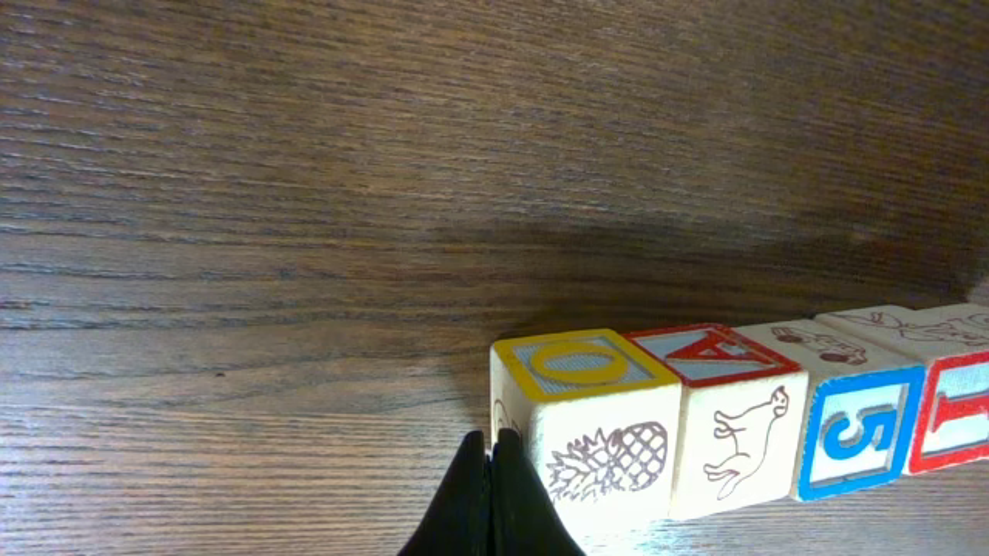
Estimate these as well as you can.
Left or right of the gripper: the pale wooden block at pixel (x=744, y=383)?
right

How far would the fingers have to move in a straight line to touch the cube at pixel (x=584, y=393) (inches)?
0.9 inches

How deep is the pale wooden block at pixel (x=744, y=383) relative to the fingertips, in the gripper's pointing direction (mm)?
8 millimetres

